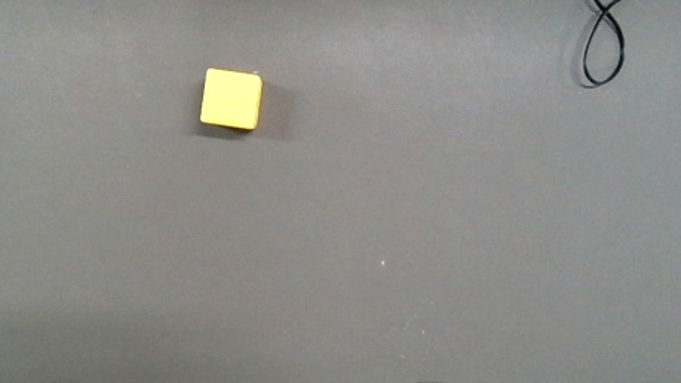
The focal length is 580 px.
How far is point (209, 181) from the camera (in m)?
0.59
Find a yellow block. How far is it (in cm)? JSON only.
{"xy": [232, 94], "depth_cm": 53.3}
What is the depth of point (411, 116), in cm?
58.3
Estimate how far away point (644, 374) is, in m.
0.60
